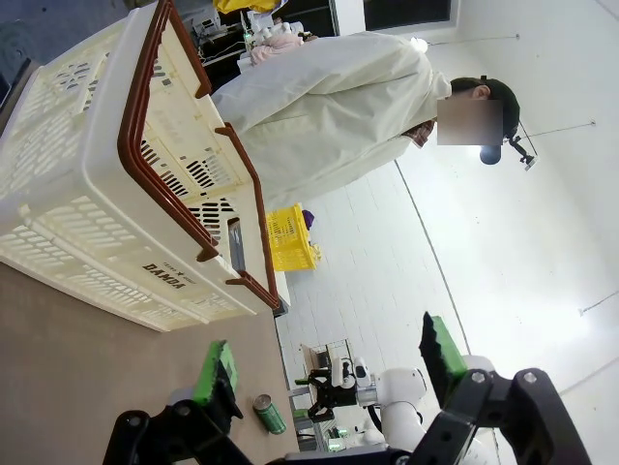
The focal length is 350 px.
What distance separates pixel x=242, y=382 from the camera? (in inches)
Approximately 32 inches
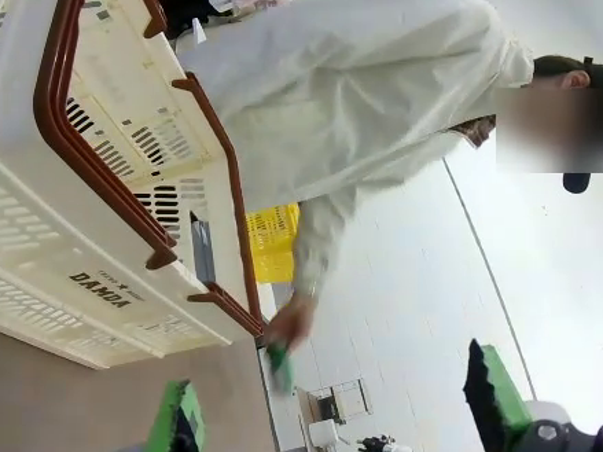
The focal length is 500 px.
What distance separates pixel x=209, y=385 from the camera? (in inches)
Approximately 35 inches
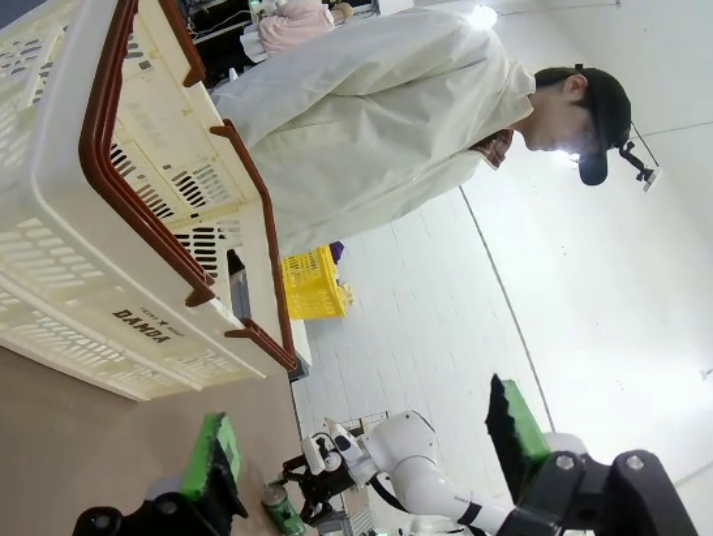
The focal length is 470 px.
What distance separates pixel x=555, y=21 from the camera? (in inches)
Approximately 228 inches
